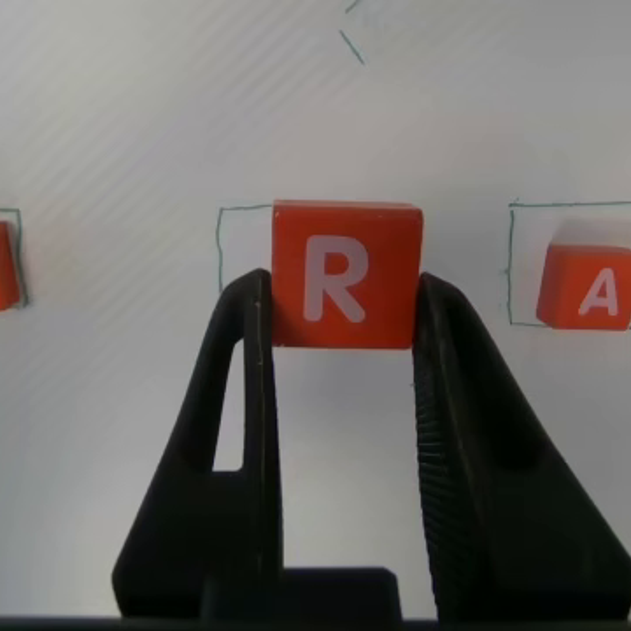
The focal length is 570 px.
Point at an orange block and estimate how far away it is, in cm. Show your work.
Pixel: (593, 272)
Opposite edges: (587, 328), (593, 246)
Apparent span = sqrt((593 - 587)**2 + (328 - 246)**2) = 82 px
Physical span ~ 3.0 cm
Distance from the camera = focal length * physical span / apparent span = 570 * 3.0 / 82 = 20.9 cm
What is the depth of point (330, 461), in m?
0.24
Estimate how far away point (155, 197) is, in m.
0.20
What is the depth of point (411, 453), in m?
0.24
